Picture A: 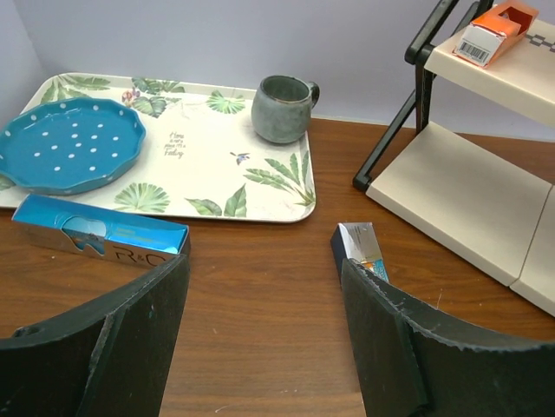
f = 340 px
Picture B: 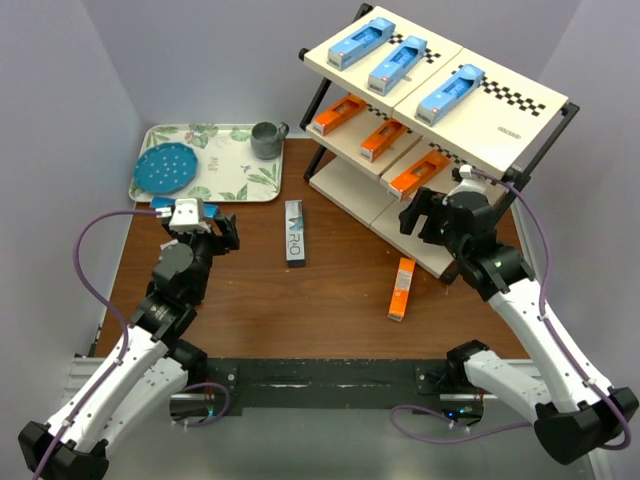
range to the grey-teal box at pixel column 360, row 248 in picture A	41.7 centimeters
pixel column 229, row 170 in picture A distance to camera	51.4 centimeters
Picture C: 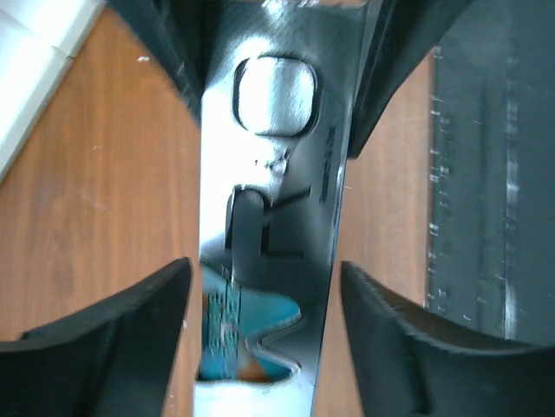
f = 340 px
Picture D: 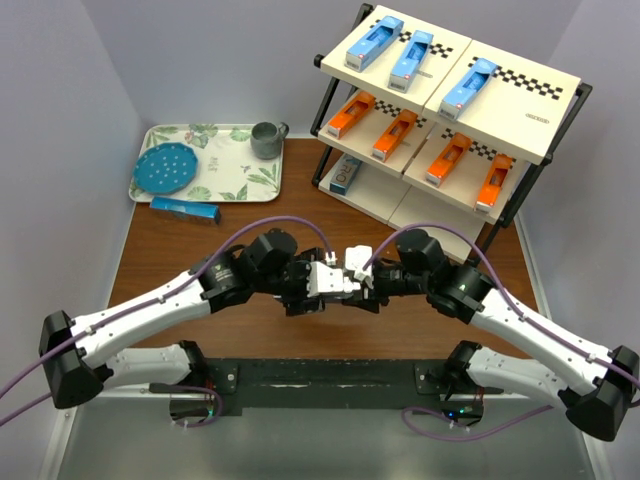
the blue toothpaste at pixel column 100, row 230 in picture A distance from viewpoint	37.1 centimeters
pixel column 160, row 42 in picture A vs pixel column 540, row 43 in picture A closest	Pixel column 540, row 43 in picture A
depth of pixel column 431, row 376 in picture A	6.5 centimeters
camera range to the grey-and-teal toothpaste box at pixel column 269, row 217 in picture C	10.7 centimeters
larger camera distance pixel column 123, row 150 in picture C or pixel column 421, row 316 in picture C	Pixel column 123, row 150 in picture C
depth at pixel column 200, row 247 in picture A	43.1 centimeters
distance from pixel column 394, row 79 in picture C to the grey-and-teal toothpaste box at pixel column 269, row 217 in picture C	5.3 centimeters
